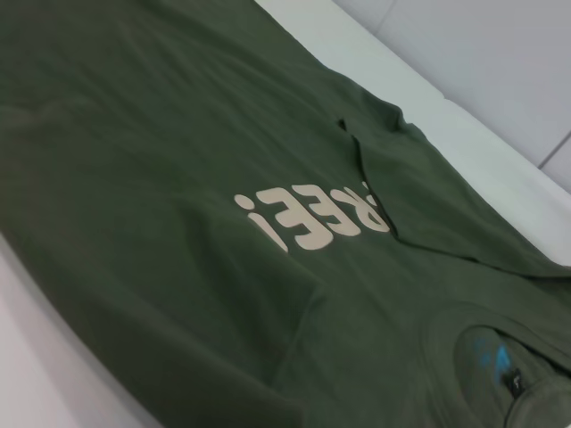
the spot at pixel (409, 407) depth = 10.6 inches
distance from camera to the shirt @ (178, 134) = 14.3 inches
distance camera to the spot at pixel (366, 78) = 29.2 inches
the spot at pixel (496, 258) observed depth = 18.1 inches
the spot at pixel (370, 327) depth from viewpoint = 12.0 inches
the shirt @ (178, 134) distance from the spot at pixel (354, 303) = 6.3 inches
